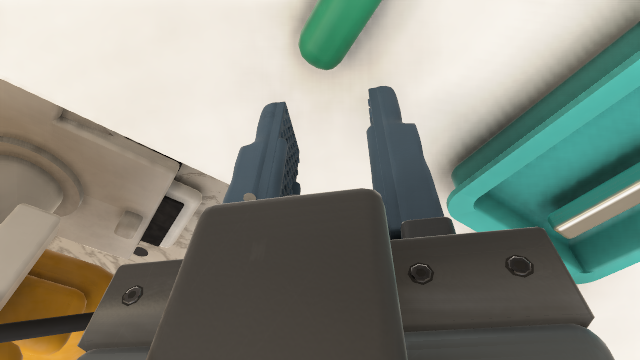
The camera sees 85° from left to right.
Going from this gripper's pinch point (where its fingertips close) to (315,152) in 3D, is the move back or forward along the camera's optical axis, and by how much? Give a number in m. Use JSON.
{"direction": "forward", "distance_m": 0.059}

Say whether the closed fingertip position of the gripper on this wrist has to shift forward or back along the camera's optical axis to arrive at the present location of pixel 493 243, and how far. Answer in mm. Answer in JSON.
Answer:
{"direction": "back", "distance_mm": 87}

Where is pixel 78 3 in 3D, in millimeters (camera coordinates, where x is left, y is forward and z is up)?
(110, 160, 80)

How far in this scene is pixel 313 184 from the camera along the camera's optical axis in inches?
9.17

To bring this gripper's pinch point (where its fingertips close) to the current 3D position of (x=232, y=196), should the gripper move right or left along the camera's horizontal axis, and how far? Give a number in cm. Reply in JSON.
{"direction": "left", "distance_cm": 3.2}

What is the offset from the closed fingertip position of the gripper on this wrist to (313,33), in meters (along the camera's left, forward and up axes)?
(0.008, -0.009, 0.036)

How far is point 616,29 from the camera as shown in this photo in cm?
16.2

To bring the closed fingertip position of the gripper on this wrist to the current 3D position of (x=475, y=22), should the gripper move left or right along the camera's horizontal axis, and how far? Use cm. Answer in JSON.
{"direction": "right", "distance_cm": 6.6}

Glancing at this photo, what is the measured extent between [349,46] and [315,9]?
21 millimetres

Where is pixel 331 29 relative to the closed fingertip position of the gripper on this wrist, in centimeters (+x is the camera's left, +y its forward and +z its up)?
(0.0, -1.2, 3.6)

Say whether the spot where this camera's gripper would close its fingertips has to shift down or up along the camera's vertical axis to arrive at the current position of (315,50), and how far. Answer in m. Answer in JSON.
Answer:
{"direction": "up", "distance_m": 0.030}

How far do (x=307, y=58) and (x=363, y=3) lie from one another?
33 millimetres

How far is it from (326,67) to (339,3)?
27mm

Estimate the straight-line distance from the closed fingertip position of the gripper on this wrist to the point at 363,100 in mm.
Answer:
42

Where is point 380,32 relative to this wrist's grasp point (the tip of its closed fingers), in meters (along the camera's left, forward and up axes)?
(-0.023, 0.009, 0.044)

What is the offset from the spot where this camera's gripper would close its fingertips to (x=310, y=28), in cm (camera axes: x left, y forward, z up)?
(0.9, -0.9, 3.8)

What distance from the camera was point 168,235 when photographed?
1660 mm

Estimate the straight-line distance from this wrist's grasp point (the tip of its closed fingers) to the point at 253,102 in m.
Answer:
0.058

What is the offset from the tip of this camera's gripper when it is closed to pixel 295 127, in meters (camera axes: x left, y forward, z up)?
(0.019, 0.047, 0.005)

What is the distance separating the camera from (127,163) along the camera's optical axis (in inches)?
51.56
